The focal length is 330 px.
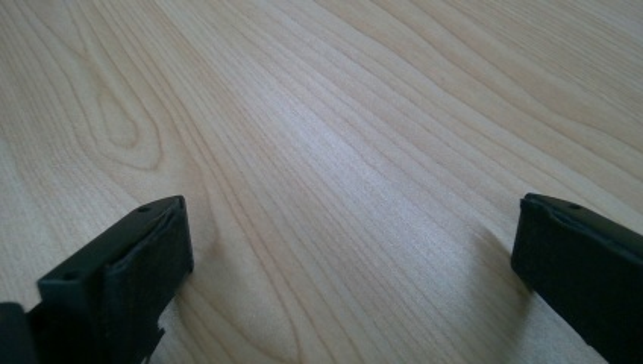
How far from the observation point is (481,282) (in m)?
0.095

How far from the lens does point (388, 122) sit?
12.1cm

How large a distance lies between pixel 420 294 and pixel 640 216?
78mm

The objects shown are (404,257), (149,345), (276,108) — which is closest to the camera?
(149,345)

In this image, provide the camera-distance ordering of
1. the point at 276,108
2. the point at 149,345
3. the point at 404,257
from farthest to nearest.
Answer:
1. the point at 276,108
2. the point at 404,257
3. the point at 149,345

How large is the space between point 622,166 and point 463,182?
0.188 ft

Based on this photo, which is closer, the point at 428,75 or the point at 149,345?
the point at 149,345

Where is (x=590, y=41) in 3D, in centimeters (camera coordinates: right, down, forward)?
(11.6, -6.0, 14.1)

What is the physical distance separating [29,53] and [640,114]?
24.1 centimetres

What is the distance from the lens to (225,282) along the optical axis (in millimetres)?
95

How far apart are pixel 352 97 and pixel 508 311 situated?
87 millimetres

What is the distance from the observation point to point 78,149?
0.114 metres

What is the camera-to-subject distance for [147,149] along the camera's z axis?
115mm

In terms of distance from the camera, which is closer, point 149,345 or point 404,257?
point 149,345

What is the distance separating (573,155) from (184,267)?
13.2 centimetres

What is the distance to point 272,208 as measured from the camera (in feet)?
0.345

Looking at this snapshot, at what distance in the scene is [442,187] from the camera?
10.9cm

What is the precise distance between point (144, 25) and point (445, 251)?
0.151 meters

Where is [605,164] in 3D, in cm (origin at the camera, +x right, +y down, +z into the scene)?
(9.9, -0.6, 11.4)

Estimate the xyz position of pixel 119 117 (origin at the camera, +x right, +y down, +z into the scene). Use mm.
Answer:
(-74, -24, 120)

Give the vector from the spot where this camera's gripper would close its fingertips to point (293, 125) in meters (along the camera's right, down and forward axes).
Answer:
(-0.019, -0.027, 0.007)

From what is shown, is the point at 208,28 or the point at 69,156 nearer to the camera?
the point at 69,156

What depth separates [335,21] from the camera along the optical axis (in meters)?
0.145

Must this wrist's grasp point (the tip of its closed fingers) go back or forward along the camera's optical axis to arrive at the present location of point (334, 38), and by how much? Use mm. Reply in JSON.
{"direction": "forward", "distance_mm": 28}

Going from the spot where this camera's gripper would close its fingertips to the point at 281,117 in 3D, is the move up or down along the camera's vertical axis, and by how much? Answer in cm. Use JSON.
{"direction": "up", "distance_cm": 3.0}

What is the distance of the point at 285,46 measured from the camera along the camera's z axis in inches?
5.42

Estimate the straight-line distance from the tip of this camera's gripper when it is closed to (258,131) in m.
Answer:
0.040
